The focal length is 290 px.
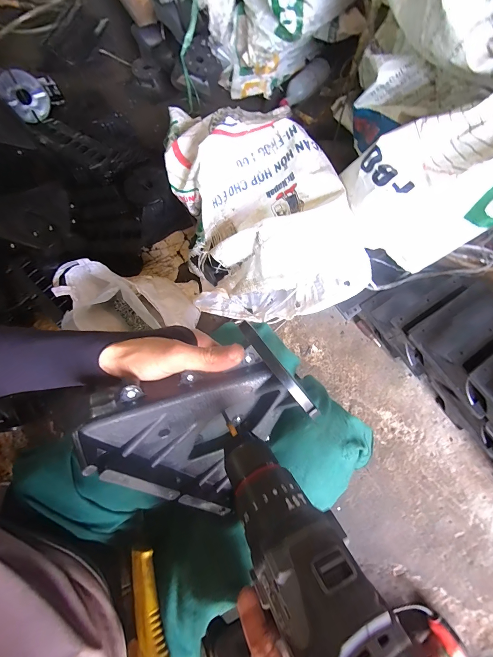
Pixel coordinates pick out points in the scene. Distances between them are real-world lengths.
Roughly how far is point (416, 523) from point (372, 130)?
38.95 inches

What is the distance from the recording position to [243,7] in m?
0.906

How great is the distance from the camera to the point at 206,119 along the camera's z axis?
789 millimetres

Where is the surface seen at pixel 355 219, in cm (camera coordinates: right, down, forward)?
(25.8, -25.7, 69.0)

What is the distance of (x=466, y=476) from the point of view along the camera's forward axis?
750 mm

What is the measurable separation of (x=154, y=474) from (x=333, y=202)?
64.9cm

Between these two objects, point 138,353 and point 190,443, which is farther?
point 190,443

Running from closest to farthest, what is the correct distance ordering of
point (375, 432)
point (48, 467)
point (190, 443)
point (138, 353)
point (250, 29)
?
point (138, 353)
point (190, 443)
point (48, 467)
point (375, 432)
point (250, 29)

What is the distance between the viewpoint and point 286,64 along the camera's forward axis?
3.179 ft

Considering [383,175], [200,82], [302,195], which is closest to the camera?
[383,175]

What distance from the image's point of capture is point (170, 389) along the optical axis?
0.804 ft

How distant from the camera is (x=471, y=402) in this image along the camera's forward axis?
0.643 m

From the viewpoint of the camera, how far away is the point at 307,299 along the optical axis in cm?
78.2

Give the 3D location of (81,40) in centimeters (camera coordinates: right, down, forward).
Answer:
(-61.9, -107.8, 109.5)

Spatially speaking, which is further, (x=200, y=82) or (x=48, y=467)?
(x=200, y=82)

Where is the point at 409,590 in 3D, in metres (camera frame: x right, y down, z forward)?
(0.379, 0.609, 0.680)

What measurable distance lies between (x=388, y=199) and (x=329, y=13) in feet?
2.195

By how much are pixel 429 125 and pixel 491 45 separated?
0.545 feet

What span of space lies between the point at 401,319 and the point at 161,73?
4.028 ft

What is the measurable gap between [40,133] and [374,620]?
108.2 centimetres

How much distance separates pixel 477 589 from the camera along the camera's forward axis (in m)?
0.685

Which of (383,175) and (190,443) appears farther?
(383,175)

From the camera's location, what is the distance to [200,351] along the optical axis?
0.241 metres
